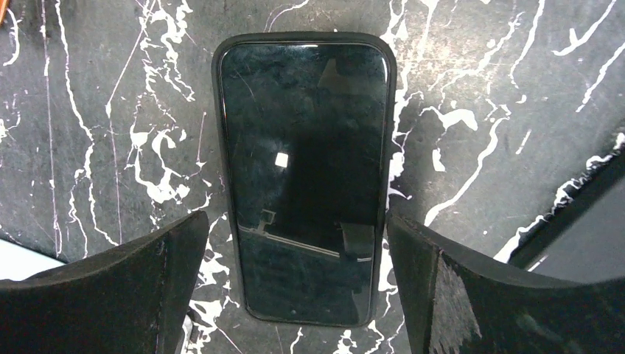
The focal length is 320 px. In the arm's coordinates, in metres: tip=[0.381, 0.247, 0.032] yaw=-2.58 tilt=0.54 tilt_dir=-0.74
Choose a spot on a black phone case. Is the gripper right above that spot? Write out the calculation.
Black phone case: pixel (278, 37)
Where the gripper would land: (297, 215)
Offset right in the picture ≈ -0.006 m
Offset up in the picture ≈ 0.078 m
Picture right, in the arm's axes = (cos(yaw), sin(yaw)) = (cos(-2.58), sin(-2.58)) = (-0.846, -0.533)
Picture up, in the arm's axes = (-sin(yaw), cos(yaw)) = (0.533, -0.846)
Move = offset right × picture right + offset up × picture up = -0.006 × (-0.846, -0.533) + 0.078 × (0.533, -0.846) = (0.047, -0.063) m
Target = tip + move = (0.381, 0.247) + (0.047, -0.063) = (0.428, 0.184) m
Distance to move = √(0.047² + (-0.063)²) = 0.079 m
Lined up (within 0.02 m)? 0.079 ≥ 0.02, so no
